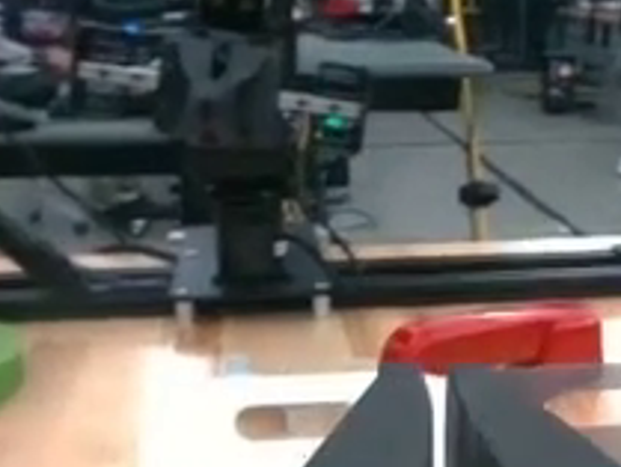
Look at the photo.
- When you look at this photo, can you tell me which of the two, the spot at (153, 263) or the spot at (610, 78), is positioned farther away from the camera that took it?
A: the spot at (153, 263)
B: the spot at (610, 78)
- B: the spot at (610, 78)
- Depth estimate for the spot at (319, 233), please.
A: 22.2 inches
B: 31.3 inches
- B: 31.3 inches
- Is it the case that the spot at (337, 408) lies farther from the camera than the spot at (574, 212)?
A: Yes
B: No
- B: No
